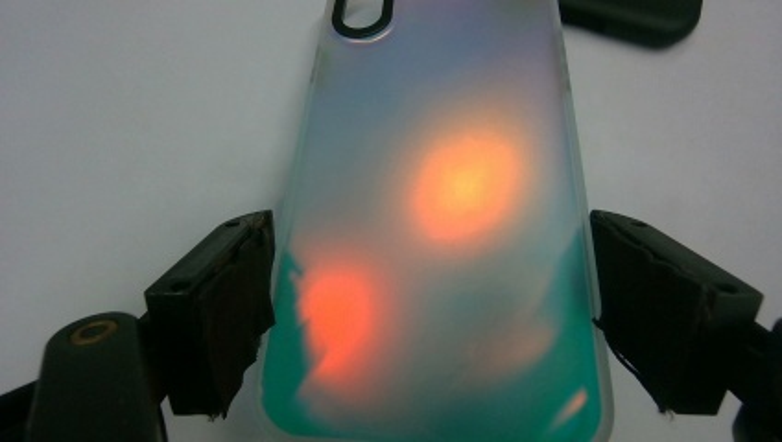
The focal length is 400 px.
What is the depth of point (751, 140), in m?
0.139
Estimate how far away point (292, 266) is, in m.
0.093
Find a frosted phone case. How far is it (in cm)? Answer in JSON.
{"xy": [432, 345], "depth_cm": 8.5}
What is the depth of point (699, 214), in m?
0.131
